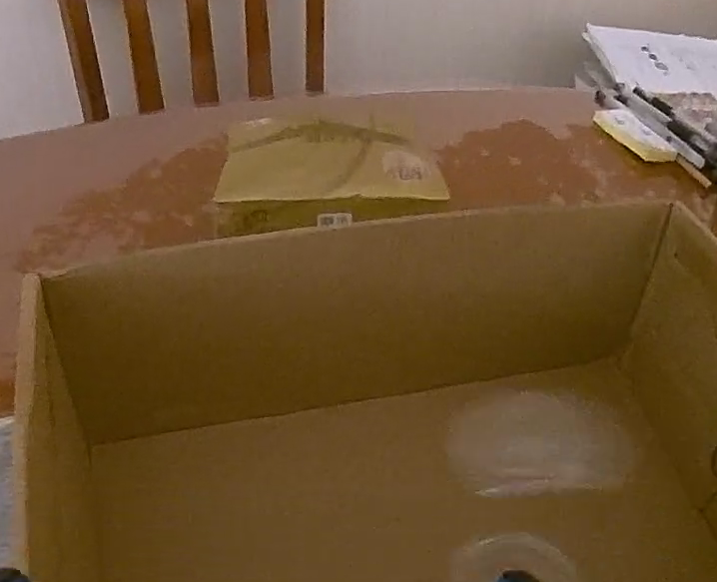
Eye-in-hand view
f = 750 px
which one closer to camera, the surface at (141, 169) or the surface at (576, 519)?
the surface at (576, 519)

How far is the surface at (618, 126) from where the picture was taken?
about 608 millimeters

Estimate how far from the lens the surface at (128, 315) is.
about 279 millimeters

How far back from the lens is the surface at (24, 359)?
about 223 millimeters

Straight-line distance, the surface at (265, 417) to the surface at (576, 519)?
about 153 millimeters

